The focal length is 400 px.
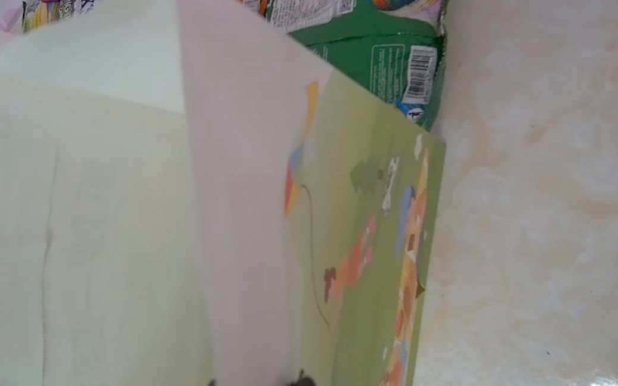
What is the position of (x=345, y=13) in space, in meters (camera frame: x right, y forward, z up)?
(0.023, 0.276, 0.116)

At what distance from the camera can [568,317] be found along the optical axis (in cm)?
27.2

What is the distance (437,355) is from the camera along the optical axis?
30.0 cm

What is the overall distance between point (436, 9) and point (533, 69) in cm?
7.3

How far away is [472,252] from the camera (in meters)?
0.291

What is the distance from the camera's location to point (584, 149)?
26.7 cm

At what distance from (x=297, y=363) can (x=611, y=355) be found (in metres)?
0.251

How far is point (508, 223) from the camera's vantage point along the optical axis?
0.283 meters

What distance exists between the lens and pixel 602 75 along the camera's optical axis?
10.35 inches

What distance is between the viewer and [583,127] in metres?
0.267

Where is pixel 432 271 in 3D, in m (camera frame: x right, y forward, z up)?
(0.084, 0.299, -0.051)

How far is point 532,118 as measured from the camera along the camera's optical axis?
0.276 meters

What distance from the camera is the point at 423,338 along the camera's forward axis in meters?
0.302

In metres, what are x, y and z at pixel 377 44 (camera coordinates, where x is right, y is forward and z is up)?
(0.043, 0.267, 0.092)

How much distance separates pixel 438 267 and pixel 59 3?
461mm

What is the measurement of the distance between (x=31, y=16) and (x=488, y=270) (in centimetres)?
53.3
